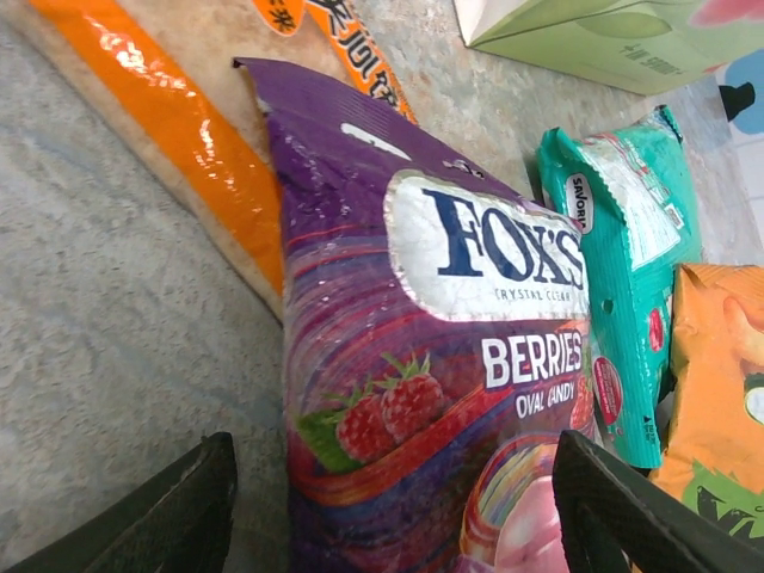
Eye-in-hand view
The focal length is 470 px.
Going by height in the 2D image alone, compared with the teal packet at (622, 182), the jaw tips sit lower.
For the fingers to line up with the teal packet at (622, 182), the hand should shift 9.5 centimetres right.
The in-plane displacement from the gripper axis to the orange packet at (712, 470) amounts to 13.8 centimetres right and 8.7 centimetres down.
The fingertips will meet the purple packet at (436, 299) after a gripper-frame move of 0.8 centimetres right, 3.0 centimetres up and 1.2 centimetres forward.
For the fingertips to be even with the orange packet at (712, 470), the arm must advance 7.7 centimetres.
